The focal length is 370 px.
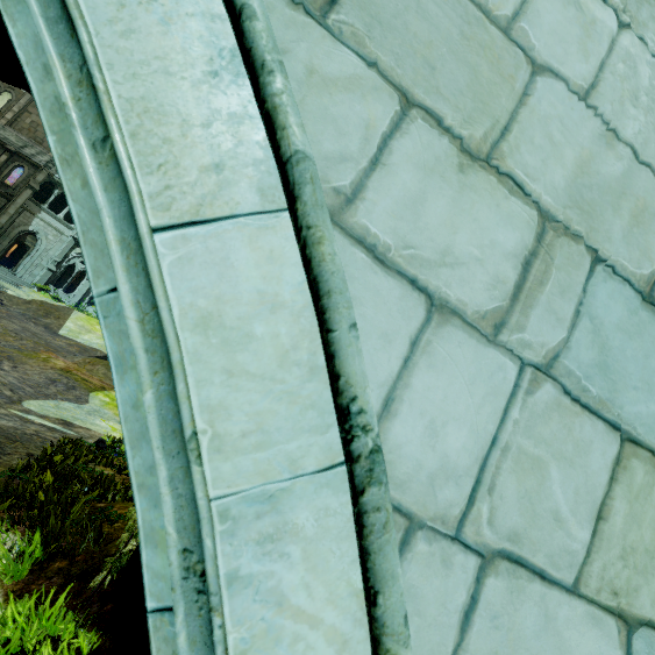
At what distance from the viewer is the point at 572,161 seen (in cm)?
112

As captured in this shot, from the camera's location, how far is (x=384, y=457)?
844 mm

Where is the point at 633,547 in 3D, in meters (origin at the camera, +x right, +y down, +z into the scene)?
(0.86, 0.62, 1.04)

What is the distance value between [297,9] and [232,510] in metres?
1.14

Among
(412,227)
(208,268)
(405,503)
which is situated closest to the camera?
(208,268)

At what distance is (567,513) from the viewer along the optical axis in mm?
983

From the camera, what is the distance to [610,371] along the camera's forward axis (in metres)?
1.08

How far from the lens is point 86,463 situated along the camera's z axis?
810cm

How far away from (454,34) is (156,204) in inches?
37.1

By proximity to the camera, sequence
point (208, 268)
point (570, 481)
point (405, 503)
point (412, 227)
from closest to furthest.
point (208, 268) → point (405, 503) → point (412, 227) → point (570, 481)

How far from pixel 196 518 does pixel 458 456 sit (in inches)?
23.9

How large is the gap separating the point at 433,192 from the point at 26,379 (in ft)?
56.0

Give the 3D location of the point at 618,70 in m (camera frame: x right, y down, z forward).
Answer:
(0.97, -0.86, 1.22)

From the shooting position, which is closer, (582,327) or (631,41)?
(582,327)

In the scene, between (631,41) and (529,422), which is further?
(631,41)

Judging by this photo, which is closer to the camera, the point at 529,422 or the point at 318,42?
the point at 318,42

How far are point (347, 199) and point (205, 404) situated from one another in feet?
1.84

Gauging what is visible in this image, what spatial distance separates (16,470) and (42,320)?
23015 mm

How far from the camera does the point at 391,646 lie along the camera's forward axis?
0.74 metres

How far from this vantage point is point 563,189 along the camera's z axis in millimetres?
1094

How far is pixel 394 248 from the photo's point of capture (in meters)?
0.90

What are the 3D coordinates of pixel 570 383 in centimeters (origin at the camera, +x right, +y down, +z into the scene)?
(68, 16, 103)

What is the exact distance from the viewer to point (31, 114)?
32285 mm
